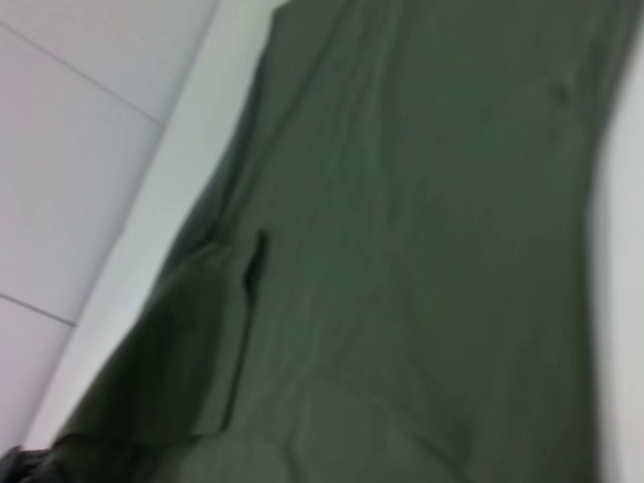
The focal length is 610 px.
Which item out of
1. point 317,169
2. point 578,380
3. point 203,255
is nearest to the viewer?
point 578,380

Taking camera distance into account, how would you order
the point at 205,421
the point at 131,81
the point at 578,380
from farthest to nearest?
the point at 131,81 > the point at 205,421 > the point at 578,380

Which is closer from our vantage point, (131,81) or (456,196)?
(456,196)

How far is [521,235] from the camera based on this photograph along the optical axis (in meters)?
0.308

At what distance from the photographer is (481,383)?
0.291 metres

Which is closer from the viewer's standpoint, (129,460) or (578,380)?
(578,380)

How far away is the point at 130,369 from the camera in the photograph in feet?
1.708

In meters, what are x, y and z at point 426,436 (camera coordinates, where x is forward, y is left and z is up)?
(0.302, -0.048, -0.095)

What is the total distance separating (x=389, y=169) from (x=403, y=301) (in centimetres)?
11.7

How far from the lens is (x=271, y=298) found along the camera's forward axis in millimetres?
486

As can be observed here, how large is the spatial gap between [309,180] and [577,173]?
27.1cm

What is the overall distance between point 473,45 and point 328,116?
0.173 m

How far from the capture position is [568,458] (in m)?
0.247

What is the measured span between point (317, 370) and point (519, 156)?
181mm

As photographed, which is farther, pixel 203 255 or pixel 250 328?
pixel 203 255

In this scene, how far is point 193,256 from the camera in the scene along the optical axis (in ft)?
2.043

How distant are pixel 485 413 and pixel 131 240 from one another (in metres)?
0.751

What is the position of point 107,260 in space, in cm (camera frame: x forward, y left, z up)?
(100.3, 36.0, -2.6)

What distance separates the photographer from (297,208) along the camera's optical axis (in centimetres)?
52.7

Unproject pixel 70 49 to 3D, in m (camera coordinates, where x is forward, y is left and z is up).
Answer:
(1.032, 0.430, 0.326)

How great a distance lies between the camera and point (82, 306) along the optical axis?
0.964 metres

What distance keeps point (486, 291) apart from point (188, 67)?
1006 millimetres

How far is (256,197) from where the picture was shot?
611 mm
